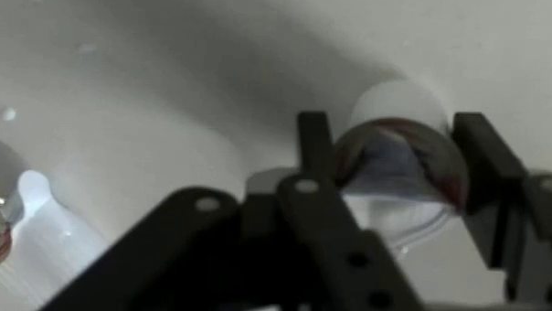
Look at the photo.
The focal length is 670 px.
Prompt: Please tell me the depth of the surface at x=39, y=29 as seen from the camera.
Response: The surface at x=39, y=29 sits about 17.8 centimetres away.

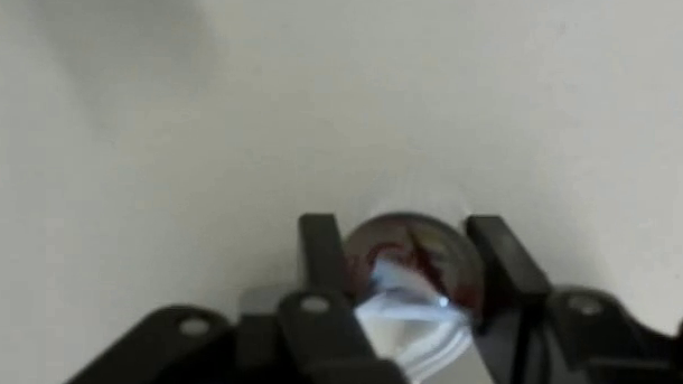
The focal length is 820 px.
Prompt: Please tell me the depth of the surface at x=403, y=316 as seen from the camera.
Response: The surface at x=403, y=316 sits about 16.0 centimetres away.

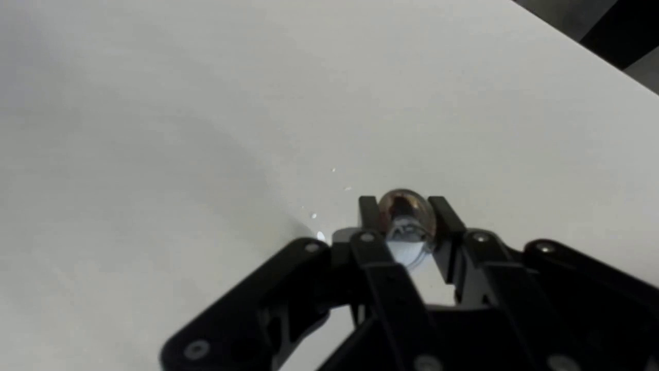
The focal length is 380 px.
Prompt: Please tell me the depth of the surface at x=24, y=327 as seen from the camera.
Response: The surface at x=24, y=327 sits about 37.0 centimetres away.

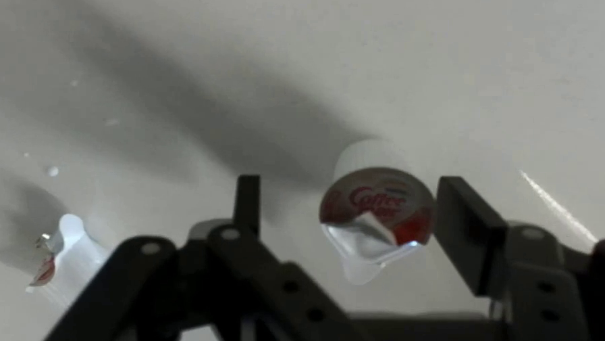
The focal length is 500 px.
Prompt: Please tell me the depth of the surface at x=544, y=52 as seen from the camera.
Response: The surface at x=544, y=52 sits about 16.2 centimetres away.

